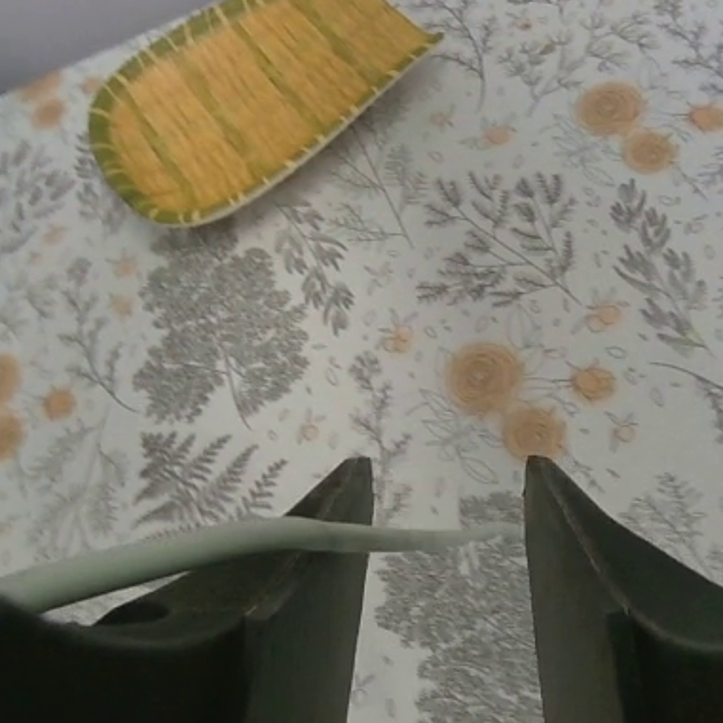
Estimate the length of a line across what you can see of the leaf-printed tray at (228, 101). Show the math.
True size ≈ 20.8 cm
Opposite edges: (109, 183), (384, 0)
Size in pixels = √((384 - 109)² + (183 - 0)²) = 330 px
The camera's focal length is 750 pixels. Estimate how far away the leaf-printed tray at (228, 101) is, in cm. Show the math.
Distance from the camera = focal length × true size / size in pixels = 750 × 20.8 / 330 = 47.3 cm
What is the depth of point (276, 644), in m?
0.072
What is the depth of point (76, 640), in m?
0.041
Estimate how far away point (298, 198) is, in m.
0.455
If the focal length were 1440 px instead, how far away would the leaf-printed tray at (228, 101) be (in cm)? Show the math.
Distance from the camera = focal length × true size / size in pixels = 1440 × 20.8 / 330 = 90.8 cm
